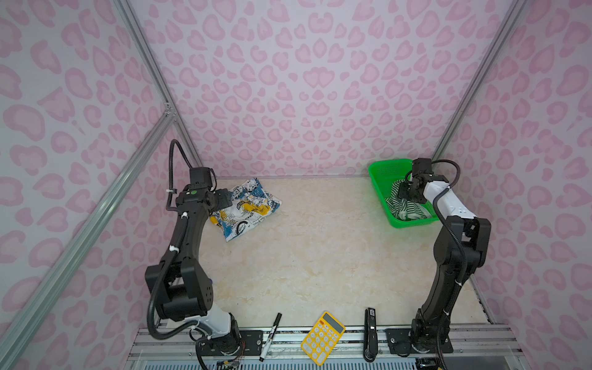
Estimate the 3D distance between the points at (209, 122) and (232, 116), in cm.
11.1
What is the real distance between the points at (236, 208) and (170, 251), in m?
0.61
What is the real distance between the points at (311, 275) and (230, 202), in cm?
41.7
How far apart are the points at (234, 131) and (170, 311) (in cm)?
80.2
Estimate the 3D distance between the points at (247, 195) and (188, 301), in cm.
65.1
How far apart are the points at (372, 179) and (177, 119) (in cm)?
90.0
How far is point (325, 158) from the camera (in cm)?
117.7
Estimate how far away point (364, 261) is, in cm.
93.3
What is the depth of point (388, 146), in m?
1.12
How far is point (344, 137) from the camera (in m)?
1.08
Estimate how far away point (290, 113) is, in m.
0.99
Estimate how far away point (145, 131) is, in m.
0.82
